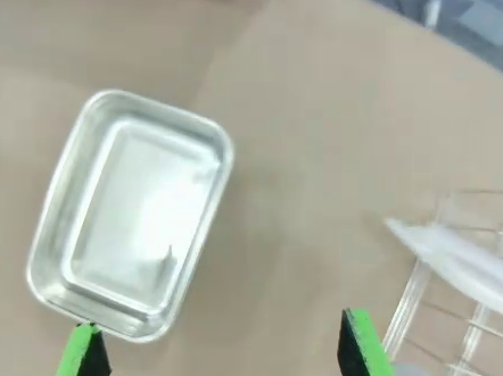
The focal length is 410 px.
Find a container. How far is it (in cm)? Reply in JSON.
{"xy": [139, 178], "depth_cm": 37.8}
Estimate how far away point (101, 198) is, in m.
0.378
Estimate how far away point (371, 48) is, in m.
0.384
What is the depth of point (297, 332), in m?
0.372
